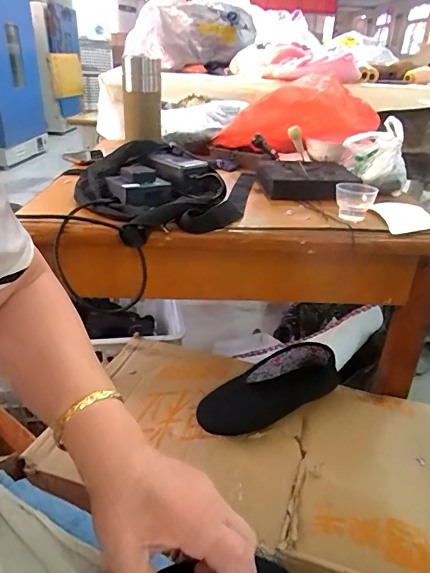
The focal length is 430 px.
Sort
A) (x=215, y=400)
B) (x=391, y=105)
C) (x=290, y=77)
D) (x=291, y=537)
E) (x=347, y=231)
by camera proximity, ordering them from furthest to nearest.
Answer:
(x=391, y=105), (x=290, y=77), (x=215, y=400), (x=347, y=231), (x=291, y=537)

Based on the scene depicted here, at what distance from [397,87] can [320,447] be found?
3.386ft

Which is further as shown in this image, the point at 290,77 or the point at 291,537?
the point at 290,77

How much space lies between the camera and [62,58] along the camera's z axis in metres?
2.243

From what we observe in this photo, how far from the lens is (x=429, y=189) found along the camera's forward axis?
50.21 inches

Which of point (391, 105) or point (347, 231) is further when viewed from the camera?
point (391, 105)

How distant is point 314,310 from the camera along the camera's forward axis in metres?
1.194

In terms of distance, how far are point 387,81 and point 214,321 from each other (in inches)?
34.56

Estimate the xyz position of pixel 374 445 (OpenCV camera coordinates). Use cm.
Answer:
(22.3, 22.2, 60.2)

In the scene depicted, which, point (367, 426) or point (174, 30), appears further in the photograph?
point (174, 30)

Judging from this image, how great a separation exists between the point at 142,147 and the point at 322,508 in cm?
59.8

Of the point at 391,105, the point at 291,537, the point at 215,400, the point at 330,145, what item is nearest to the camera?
the point at 291,537

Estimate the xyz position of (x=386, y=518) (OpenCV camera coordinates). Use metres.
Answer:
(0.202, 0.272, 0.506)

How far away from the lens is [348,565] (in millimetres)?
484

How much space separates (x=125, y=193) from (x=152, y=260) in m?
0.106

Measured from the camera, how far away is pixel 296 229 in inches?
22.64

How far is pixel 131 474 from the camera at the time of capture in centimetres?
29.8

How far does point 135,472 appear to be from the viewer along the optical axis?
300 mm

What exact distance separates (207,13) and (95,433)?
1290 mm

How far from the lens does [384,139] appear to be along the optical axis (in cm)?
69.7

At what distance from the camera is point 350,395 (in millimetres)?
692

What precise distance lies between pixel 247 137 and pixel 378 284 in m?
0.455

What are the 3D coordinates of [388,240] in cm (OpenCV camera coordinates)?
(22.9, -6.0, 56.6)
